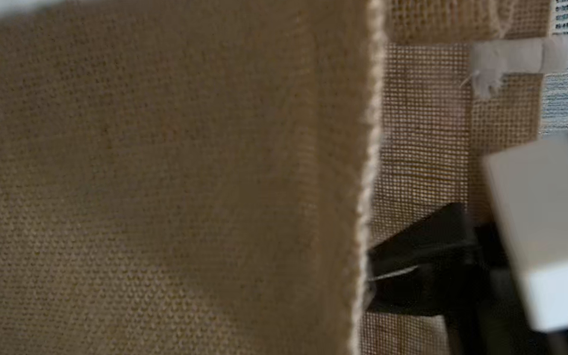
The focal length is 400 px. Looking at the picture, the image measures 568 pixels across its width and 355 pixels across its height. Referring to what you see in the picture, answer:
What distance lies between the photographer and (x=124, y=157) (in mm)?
116

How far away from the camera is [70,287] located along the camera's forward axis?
14.0cm

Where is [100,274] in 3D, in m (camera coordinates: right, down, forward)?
(-0.052, 0.026, 0.134)

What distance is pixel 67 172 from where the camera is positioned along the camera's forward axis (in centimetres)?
12.8

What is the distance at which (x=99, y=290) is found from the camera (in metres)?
0.136

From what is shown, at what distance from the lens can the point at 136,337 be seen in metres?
0.137

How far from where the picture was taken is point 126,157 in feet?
0.381

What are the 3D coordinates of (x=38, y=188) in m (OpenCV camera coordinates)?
(-0.070, 0.002, 0.136)

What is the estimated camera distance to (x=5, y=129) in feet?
0.444

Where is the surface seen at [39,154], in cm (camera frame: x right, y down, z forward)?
(-6.8, -0.7, 13.2)

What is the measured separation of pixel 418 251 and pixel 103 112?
0.396ft

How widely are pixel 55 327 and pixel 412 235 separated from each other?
0.130 meters

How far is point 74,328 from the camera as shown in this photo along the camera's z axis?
14.4cm

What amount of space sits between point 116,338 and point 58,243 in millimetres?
32

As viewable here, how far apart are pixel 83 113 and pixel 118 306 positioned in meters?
0.055

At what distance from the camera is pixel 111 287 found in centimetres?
13.4

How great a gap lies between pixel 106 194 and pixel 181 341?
47 mm
